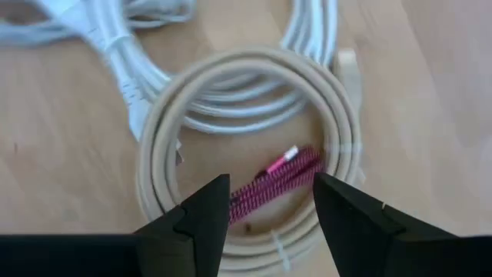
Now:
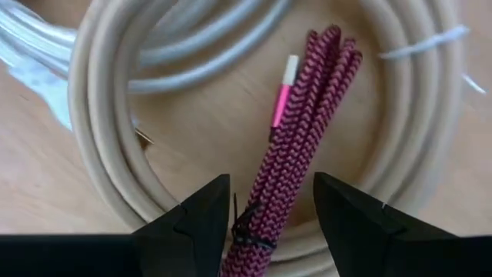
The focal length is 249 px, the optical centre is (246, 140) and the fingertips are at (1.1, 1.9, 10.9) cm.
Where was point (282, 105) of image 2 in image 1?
[277, 165]
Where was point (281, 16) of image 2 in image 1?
[287, 120]
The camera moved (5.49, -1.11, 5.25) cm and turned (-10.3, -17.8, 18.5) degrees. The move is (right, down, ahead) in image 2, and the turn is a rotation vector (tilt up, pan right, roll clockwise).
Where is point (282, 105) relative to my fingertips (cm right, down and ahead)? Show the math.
Same point in image 1: (277, 165)
Lens distortion: small
Without the rotation = (277, 165) rotated by (10.3, 17.8, -18.5) degrees = (360, 95)
Parallax in x = 360 - 282 = 78 px
Pixels from centre = 360 - 246 = 114 px
Depth = (focal length * move right - pixels from centre * move ahead) / parallax = (249 * 5.49 - 114 * 5.25) / 78 = (1367.01 - 598.5) / 78 = 768.51 / 78 = 9.9 cm
Right of the camera = (x - centre x) * depth / focal length = (282 - 246) * 9.9 / 249 = 1.4 cm
Down from the camera = (y - centre y) * depth / focal length = (105 - 140) * 9.9 / 249 = -1.4 cm
Offset = (right, down, depth) - fingertips = (1.4, -1.4, 9.9) - (1.1, 1.9, 10.9) = (0.3, -3.3, -1.0) cm
Between the fingers? no
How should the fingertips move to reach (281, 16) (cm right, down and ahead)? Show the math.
Same point in image 1: (287, 120)
Lens distortion: small
Without the rotation = (287, 120) rotated by (10.3, 17.8, -18.5) degrees = (358, 42)
Parallax in x = 358 - 281 = 77 px
Pixels from centre = 358 - 246 = 112 px
Depth = (focal length * move right - pixels from centre * move ahead) / parallax = (249 * 5.49 - 112 * 5.25) / 77 = (1367.01 - 588) / 77 = 779.01 / 77 = 10.1 cm
Right of the camera = (x - centre x) * depth / focal length = (281 - 246) * 10.1 / 249 = 1.4 cm
Down from the camera = (y - centre y) * depth / focal length = (16 - 140) * 10.1 / 249 = -5.0 cm
Offset = (right, down, depth) - fingertips = (1.4, -5.0, 10.1) - (1.1, 1.9, 10.9) = (0.3, -6.9, -0.8) cm
Between the fingers? no
